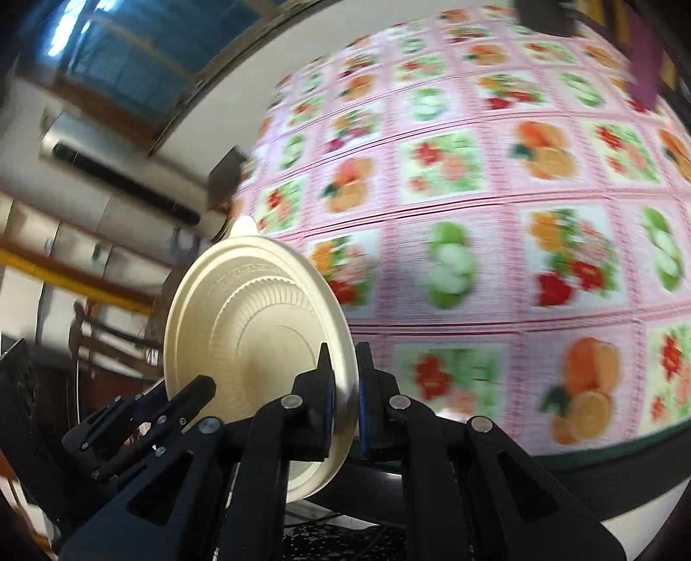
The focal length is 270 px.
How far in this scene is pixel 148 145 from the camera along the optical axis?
4.515ft

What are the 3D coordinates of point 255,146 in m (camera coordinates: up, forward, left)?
(0.293, 0.489, 0.185)

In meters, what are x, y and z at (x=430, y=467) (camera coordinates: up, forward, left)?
(-0.044, 0.050, -0.021)

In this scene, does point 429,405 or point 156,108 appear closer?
point 429,405

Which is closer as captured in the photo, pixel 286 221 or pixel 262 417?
pixel 262 417

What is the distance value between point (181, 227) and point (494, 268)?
6.923ft

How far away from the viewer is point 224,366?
17.9 cm

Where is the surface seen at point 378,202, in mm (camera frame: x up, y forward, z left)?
(94, 291, -41)

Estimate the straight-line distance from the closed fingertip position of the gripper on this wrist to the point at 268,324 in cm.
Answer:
6.9

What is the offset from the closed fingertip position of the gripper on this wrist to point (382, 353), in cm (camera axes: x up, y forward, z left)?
(-2.6, 10.8, -3.5)

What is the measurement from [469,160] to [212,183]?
144.6cm

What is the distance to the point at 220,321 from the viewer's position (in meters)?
0.178

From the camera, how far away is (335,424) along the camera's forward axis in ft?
0.305

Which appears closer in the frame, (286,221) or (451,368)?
(451,368)

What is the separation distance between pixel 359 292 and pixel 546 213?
0.670ft

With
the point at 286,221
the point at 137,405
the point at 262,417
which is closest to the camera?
the point at 262,417

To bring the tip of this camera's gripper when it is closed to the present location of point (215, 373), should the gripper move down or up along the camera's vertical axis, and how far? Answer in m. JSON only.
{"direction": "down", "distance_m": 0.030}

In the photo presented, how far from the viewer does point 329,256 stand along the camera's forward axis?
1.004 feet

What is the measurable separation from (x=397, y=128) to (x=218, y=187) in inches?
48.27

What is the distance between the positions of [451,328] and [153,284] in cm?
221.3

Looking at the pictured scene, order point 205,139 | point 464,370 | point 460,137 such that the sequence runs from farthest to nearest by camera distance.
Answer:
1. point 205,139
2. point 460,137
3. point 464,370

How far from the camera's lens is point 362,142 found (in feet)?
1.100

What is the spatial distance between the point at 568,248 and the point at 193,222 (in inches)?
82.40

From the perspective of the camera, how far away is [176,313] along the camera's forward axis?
0.161 meters

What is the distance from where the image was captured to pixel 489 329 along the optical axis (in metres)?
0.193

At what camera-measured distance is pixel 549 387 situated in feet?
0.490

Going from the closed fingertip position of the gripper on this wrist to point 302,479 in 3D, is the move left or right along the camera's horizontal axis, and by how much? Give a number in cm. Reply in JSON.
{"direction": "left", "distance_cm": 2.0}
